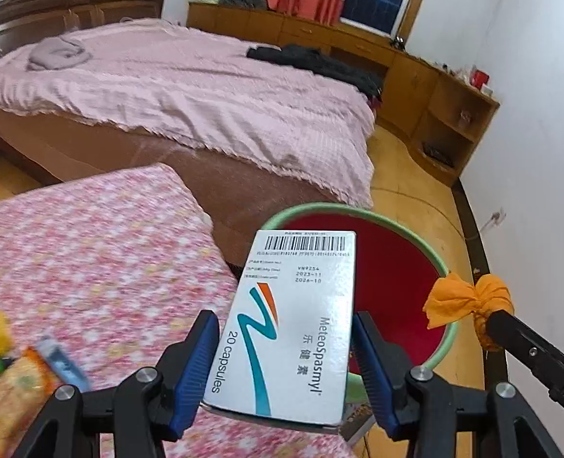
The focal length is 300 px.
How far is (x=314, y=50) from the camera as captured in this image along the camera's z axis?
1.47m

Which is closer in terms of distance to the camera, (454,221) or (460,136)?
(454,221)

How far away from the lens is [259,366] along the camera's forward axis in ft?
0.30

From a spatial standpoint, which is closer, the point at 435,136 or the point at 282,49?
the point at 282,49

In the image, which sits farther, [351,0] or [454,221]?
[351,0]

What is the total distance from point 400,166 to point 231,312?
2.24m

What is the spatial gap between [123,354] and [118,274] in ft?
0.28

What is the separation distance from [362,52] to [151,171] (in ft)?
8.96

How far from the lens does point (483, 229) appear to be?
1.42 meters

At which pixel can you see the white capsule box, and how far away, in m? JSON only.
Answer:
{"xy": [292, 327], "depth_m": 0.103}

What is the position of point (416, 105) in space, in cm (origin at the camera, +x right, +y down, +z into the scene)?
(121.4, -113.8, 234.2)

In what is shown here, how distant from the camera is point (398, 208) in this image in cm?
162.2

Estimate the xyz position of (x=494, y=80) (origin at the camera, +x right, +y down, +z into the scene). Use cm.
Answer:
(168.5, -121.3, 170.2)

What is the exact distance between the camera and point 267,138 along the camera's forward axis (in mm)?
691

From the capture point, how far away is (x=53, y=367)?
16.4 centimetres

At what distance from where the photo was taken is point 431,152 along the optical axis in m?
2.22

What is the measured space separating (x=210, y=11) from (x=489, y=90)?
284.3 cm

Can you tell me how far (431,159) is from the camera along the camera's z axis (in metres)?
2.15

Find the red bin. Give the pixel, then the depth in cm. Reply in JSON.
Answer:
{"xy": [393, 260], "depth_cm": 39.8}
